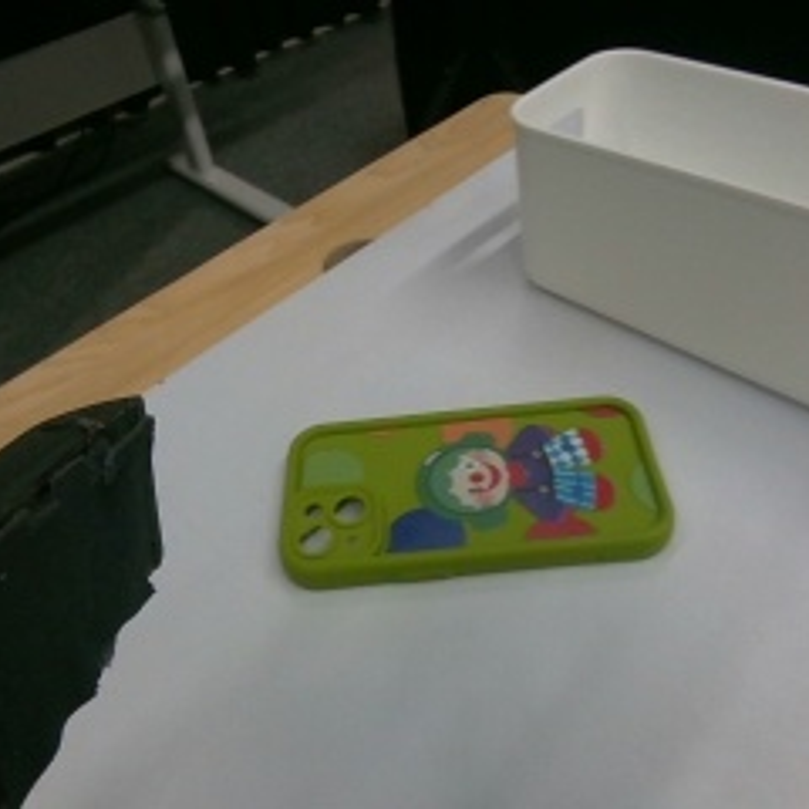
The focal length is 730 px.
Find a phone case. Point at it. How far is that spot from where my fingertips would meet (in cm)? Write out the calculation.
Where the fingertips would meet: at (493, 453), depth ≈ 11.4 cm
Phone case: at (433, 497), depth ≈ 29.0 cm
Forward = object depth - fingertip depth = 29.0 - 11.4 = 17.6 cm
Right of the fingertips ≈ -0.9 cm
Down from the fingertips ≈ 2.9 cm
Distance = sqrt(forward^2 + right^2 + down^2) = sqrt(17.6^2 + (-0.9)^2 + 2.9^2) = 17.9 cm
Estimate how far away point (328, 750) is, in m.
0.24
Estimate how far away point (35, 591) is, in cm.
6.8
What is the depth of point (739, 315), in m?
0.31
